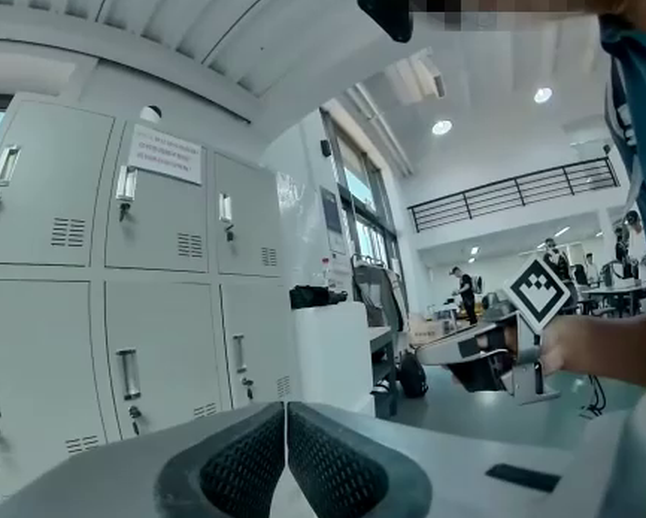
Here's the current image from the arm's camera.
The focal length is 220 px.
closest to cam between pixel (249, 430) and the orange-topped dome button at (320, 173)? Not in the image
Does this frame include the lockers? Yes
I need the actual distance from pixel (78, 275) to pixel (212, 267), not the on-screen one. 344 mm
